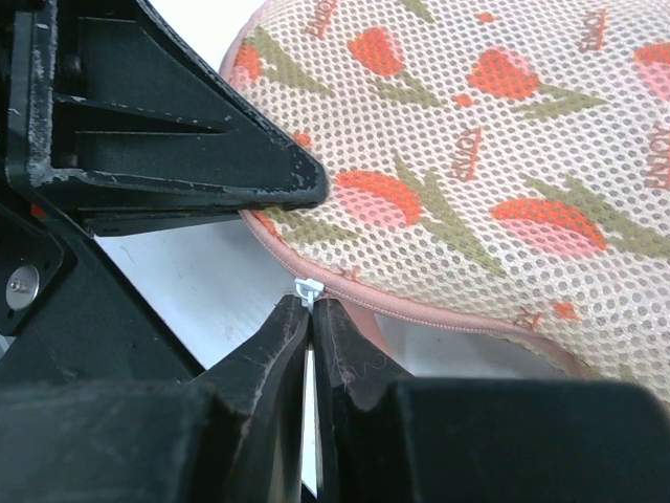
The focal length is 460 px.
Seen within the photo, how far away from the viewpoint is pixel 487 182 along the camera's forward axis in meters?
0.144

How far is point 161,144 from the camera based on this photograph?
0.444 ft

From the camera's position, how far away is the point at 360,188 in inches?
5.86

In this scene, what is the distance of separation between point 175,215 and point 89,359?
0.530ft

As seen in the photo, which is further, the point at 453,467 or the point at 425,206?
the point at 425,206

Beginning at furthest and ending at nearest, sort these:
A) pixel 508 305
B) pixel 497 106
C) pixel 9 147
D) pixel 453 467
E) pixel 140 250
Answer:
pixel 140 250, pixel 497 106, pixel 508 305, pixel 9 147, pixel 453 467

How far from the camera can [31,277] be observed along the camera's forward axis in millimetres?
284

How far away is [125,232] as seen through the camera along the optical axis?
162 millimetres

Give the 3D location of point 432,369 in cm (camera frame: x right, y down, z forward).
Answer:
(4.2, 5.0, 19.6)

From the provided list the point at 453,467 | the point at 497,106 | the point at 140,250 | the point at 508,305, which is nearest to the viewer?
the point at 453,467

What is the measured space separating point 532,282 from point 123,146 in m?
0.126

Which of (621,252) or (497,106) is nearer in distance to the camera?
(621,252)

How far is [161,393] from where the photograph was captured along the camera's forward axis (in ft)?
0.109

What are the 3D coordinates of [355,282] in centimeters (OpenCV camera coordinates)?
(0.6, 0.9, 13.8)

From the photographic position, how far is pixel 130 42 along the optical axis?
0.450 feet

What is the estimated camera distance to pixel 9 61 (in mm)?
126

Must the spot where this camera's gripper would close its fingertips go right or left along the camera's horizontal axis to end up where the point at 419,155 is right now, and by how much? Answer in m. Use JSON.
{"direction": "right", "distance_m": 0.036}

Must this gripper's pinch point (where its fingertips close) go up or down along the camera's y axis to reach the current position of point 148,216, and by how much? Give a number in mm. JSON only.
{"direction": "up", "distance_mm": 30}

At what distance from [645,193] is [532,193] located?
31mm

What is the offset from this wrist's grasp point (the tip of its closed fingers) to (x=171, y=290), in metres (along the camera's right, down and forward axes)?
(-0.084, 0.004, 0.104)

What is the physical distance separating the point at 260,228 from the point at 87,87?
6.6 centimetres

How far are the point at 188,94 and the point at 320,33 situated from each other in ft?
0.192

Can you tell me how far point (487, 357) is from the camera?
0.189 meters

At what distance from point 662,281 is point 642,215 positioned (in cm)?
2.0

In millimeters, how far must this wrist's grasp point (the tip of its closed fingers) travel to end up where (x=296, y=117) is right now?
66

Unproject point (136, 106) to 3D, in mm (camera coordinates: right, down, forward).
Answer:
(-60, -44, 135)

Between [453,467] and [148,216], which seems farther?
[148,216]
